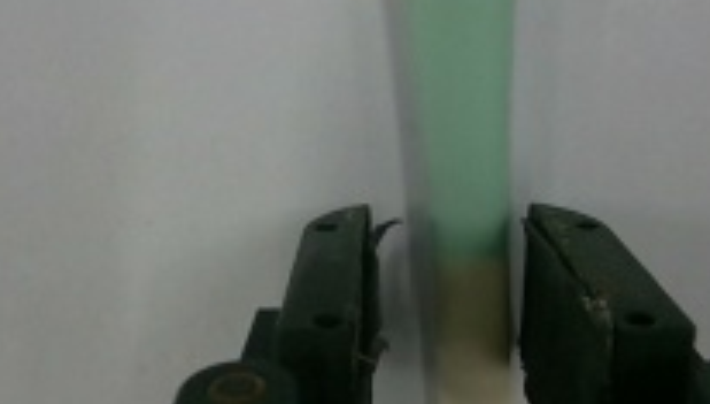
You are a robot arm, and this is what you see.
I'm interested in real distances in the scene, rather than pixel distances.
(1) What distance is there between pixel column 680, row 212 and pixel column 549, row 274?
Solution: 3.6 cm.
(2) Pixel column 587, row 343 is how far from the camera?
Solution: 7.3 cm.
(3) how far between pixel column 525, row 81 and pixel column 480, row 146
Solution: 1.4 cm.
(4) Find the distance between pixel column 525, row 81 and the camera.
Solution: 10.1 cm.
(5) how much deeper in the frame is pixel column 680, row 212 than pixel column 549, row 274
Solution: 2.4 cm.
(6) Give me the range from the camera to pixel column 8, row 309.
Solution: 11.2 cm.
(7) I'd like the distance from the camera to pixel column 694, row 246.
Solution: 10.9 cm.
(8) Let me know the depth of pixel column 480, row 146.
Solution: 9.4 cm.
